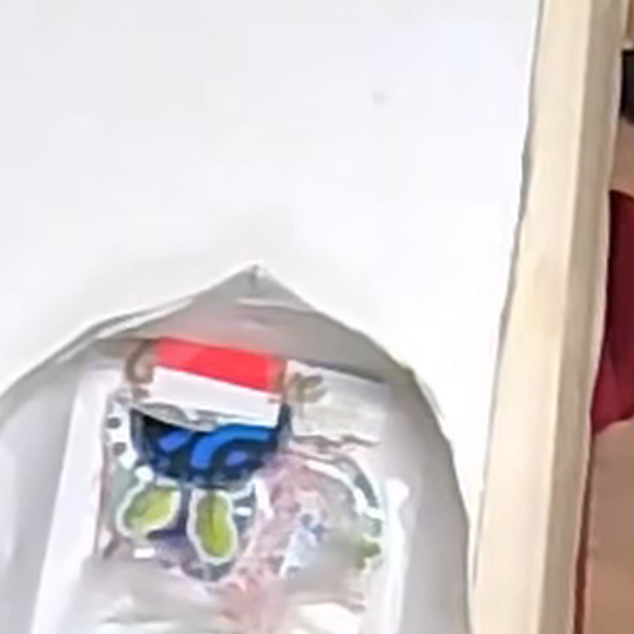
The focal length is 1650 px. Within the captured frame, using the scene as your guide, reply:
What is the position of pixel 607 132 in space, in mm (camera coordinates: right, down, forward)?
(110, -70, 628)

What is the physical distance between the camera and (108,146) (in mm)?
619

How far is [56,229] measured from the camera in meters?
0.61

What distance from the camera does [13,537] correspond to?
1.699 ft

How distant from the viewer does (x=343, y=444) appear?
0.57 meters

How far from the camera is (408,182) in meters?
0.61

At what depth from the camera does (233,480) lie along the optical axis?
55.0 cm

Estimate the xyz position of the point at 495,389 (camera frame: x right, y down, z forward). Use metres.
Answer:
(0.063, 0.026, 0.579)

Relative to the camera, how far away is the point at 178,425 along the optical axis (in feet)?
1.83

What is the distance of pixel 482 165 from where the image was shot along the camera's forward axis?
60.8 centimetres

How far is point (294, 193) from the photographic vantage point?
607 mm

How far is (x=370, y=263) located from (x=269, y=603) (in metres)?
0.13

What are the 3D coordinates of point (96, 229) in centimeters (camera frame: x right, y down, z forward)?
(-8.1, -3.2, 60.9)

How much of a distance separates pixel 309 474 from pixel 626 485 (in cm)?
23.8
